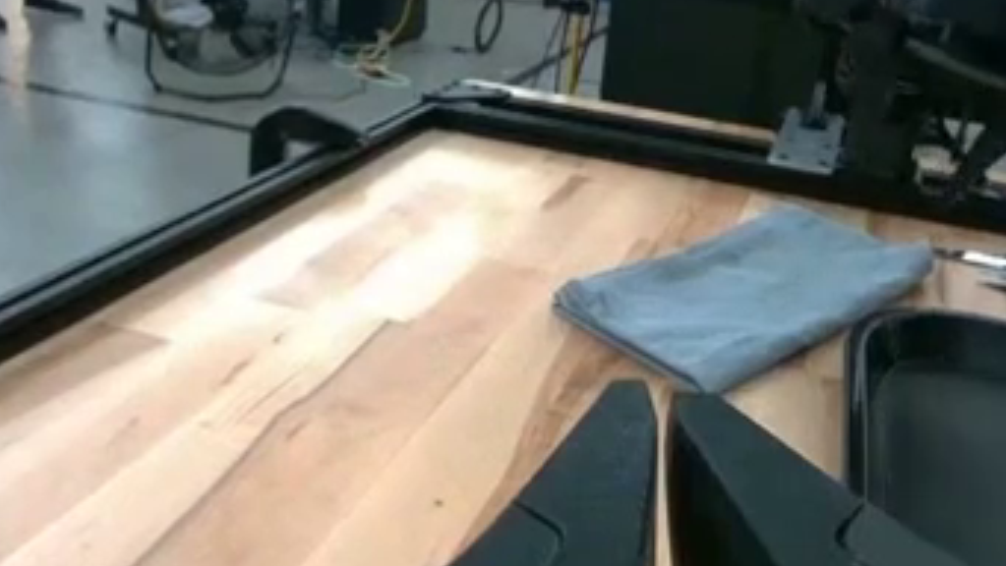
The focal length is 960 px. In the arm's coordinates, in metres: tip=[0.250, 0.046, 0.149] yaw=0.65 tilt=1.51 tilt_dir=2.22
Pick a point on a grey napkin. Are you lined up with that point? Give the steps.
Grey napkin: pixel (715, 308)
Going straight down, the gripper lands: below the picture
Gap right in the picture ~ 0.086 m
Gap up in the picture ~ 0.402 m
Picture right, in the arm's axes = (cos(yaw), sin(yaw)) = (cos(0.65), sin(0.65)) = (0.796, 0.605)
Picture up, in the arm's axes = (-sin(yaw), cos(yaw)) = (-0.605, 0.796)
Move = gap right * picture right + gap up * picture up = 0.086 * (0.796, 0.605) + 0.402 * (-0.605, 0.796) = (-0.175, 0.372) m
Goal = tip + move = (0.250, 0.046) + (-0.175, 0.372) = (0.075, 0.418) m
Distance to move = sqrt((-0.175)**2 + 0.372**2) = 0.411 m
Lined up (within 0.02 m)? 0.411 >= 0.02, so no
